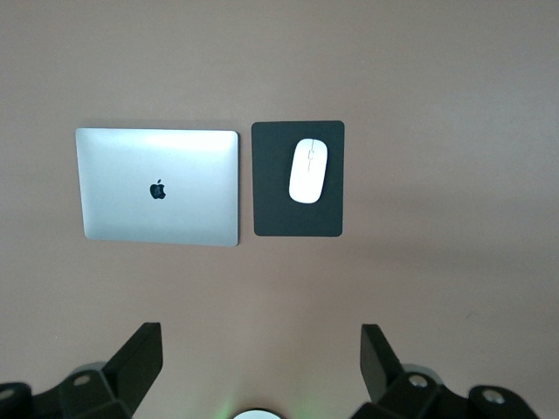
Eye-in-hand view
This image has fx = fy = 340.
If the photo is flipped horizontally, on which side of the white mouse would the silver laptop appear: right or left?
right
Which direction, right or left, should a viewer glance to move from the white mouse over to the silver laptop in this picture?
left
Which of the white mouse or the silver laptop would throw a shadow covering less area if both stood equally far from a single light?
the white mouse
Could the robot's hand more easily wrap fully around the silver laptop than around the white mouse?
no
